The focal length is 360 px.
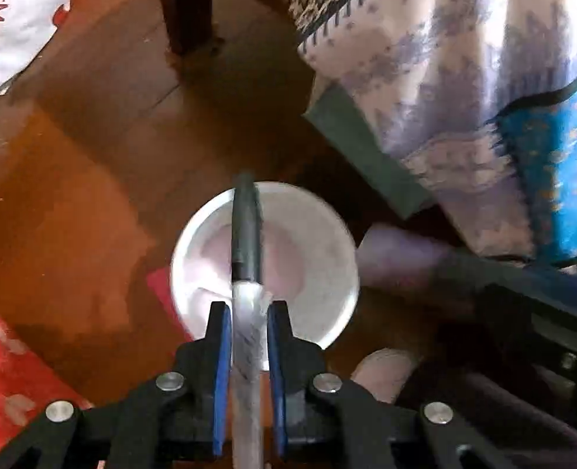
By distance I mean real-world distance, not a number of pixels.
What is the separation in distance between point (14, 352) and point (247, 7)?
71.4 centimetres

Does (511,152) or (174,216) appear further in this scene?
(174,216)

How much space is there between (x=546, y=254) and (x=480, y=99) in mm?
121

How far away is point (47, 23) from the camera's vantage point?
454 mm

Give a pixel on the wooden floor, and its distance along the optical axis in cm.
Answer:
(110, 151), 50.5 cm

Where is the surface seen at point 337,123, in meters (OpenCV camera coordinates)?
(0.078, -0.169, 0.532)

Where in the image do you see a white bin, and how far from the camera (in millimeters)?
[333,314], 375 millimeters

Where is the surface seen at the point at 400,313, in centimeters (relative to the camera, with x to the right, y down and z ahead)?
(18.9, 13.2, 57.3)

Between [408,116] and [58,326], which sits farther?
[58,326]

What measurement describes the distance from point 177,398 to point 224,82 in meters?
0.56

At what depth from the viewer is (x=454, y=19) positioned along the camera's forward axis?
145 mm

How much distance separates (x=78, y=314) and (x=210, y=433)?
20.47 inches

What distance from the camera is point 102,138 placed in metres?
0.50

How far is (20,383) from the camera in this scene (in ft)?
1.20

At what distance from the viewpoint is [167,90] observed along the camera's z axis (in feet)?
1.74

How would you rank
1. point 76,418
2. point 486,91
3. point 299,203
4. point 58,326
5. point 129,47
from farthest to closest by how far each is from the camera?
1. point 129,47
2. point 58,326
3. point 299,203
4. point 486,91
5. point 76,418

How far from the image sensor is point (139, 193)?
512 mm

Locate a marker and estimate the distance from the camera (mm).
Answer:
(248, 244), 125 mm

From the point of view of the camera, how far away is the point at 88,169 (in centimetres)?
49.6

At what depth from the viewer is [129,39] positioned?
51.9 cm
